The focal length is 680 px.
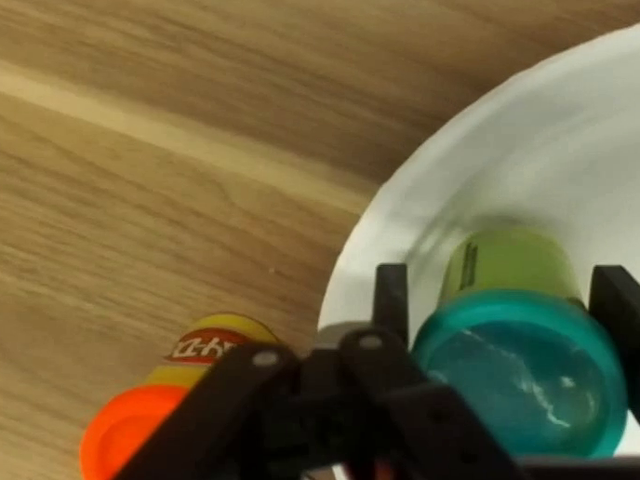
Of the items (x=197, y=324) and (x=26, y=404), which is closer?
(x=197, y=324)

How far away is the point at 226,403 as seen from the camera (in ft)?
0.354

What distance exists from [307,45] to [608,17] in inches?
3.15

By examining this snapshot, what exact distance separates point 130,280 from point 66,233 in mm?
25

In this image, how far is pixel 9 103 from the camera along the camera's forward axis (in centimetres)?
21.3

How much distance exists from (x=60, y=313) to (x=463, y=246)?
5.59 inches

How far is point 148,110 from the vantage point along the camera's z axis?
0.205 meters

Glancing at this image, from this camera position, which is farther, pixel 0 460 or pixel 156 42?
pixel 0 460

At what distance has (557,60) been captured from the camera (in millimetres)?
154

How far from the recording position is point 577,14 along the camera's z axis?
0.169 metres

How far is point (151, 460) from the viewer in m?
0.097

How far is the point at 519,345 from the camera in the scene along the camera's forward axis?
0.486 feet

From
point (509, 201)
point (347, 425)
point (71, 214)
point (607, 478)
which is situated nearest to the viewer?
point (607, 478)

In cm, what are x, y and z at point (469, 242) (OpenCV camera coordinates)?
(4.2, 0.1, 18.7)

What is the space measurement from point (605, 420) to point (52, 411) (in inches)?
7.88

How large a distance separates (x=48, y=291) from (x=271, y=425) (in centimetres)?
15.5

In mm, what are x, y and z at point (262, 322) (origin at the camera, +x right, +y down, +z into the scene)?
(-18, 27, 229)

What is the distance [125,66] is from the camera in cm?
20.1

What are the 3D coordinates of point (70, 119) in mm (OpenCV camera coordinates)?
(-75, -36, 212)

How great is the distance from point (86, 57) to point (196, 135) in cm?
3.8

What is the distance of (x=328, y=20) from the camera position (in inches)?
7.22

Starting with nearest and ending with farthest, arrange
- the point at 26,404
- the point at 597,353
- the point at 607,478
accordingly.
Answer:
the point at 607,478, the point at 597,353, the point at 26,404
